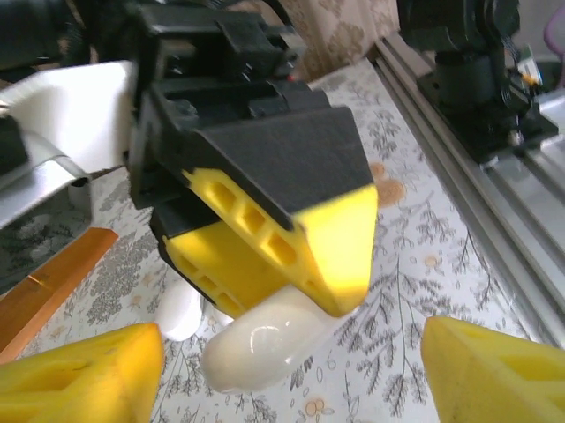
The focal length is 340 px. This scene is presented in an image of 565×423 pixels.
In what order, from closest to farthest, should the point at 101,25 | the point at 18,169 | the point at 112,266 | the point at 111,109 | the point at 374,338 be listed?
1. the point at 18,169
2. the point at 111,109
3. the point at 101,25
4. the point at 374,338
5. the point at 112,266

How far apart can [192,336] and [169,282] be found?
9.2 cm

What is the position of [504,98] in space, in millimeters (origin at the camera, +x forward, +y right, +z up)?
(338, 218, 113)

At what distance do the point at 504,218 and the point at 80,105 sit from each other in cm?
29.1

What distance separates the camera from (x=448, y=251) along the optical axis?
0.890ft

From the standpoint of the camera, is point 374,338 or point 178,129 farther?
point 374,338

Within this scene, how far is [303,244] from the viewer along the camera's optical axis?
0.092 metres

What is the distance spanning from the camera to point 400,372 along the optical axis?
0.738 ft

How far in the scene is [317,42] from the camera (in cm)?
62.4

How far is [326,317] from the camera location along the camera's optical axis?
10.3 centimetres

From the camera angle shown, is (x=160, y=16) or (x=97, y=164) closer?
(x=160, y=16)

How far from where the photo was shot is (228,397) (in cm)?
26.4

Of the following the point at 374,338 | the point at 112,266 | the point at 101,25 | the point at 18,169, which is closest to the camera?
the point at 18,169

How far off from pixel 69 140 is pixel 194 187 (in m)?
0.046

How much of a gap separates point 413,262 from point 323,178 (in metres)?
0.208

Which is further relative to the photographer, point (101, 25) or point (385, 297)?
point (385, 297)

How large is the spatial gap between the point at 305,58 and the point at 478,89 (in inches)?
14.93

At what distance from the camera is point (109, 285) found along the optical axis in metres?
0.440

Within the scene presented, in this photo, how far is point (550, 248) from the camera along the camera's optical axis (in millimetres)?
239

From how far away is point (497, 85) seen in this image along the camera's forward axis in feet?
1.109

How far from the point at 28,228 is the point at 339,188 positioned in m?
0.097

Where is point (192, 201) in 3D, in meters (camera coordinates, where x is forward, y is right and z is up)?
(0.148, -0.040, 0.005)

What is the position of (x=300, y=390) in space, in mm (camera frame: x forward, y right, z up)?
(245, 11, -128)
